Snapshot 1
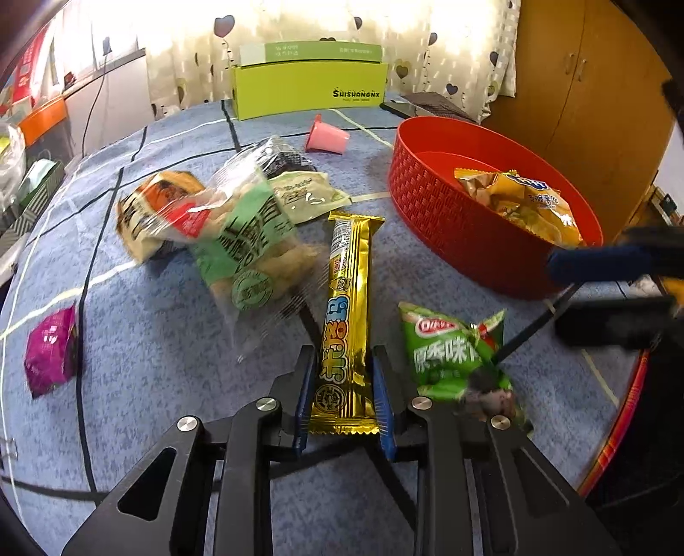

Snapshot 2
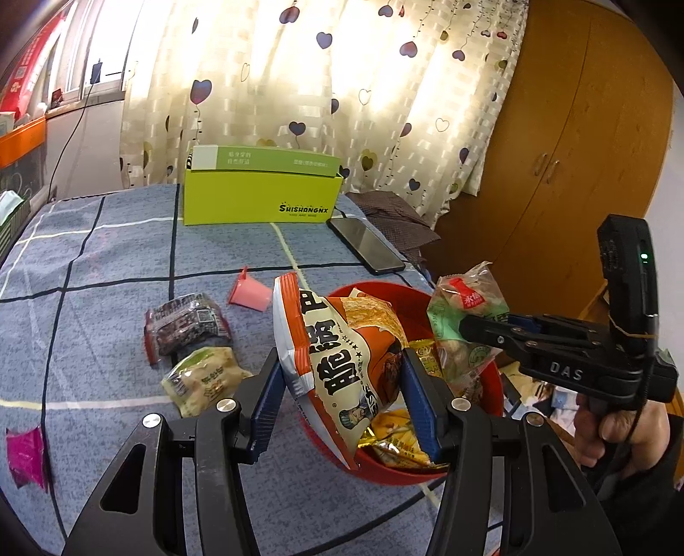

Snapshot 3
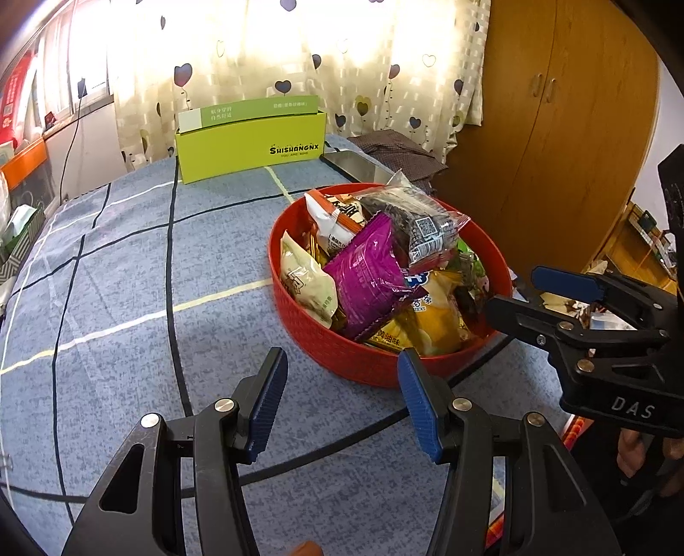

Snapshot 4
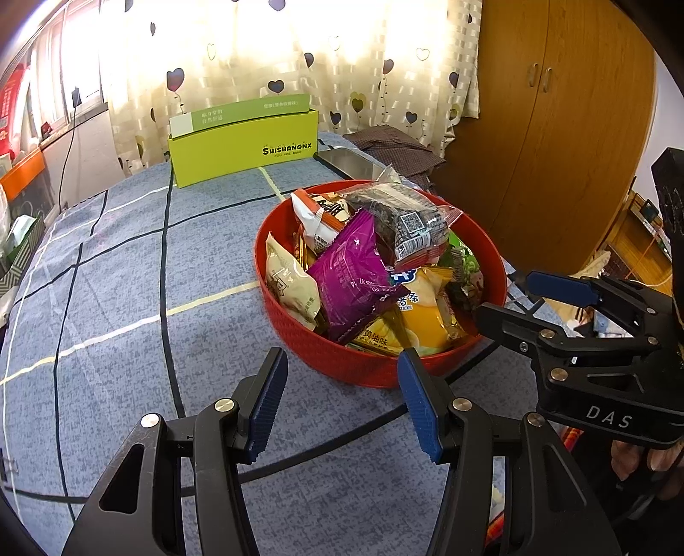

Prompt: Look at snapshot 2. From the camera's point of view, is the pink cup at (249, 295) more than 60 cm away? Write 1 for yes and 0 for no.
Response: 0

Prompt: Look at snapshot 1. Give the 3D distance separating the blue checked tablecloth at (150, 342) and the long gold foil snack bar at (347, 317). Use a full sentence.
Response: The distance of the blue checked tablecloth at (150, 342) from the long gold foil snack bar at (347, 317) is about 11.6 cm.

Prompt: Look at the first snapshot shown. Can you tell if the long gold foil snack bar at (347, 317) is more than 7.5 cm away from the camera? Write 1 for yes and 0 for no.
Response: 1

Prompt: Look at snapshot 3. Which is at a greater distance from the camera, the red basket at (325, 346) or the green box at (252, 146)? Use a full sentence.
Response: Measured from the camera, the farther of the red basket at (325, 346) and the green box at (252, 146) is the green box.

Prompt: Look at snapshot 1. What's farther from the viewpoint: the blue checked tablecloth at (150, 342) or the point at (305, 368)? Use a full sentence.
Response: Between the point at (305, 368) and the blue checked tablecloth at (150, 342), the one that lies farther from the camera is the blue checked tablecloth at (150, 342).

